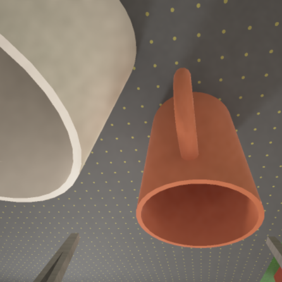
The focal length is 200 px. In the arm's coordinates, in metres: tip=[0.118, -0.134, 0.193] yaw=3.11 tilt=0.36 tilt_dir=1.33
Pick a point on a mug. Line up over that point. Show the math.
Mug: at (212, 164)
Where the gripper would land: (176, 114)
Offset right in the image: about 0.018 m
Offset up in the image: about 0.021 m, after correcting for the viewing angle (in raw pixels, the point is below the landing spot)
Image right, in the arm's axes = (cos(yaw), sin(yaw)) = (cos(3.11), sin(3.11)) = (-1.000, 0.032)
Image up, in the arm's axes = (-sin(yaw), cos(yaw)) = (-0.032, -1.000)
Move = offset right * image right + offset up * image up = 0.018 * (-1.000, 0.032) + 0.021 * (-0.032, -1.000) = (-0.019, -0.020) m
Target = tip + move = (0.118, -0.134) + (-0.019, -0.020) = (0.099, -0.154) m
Length of the move = sqrt((-0.019)^2 + (-0.020)^2) = 0.028 m
Lined up before the move (within 0.02 m)? 0.028 >= 0.02, so no
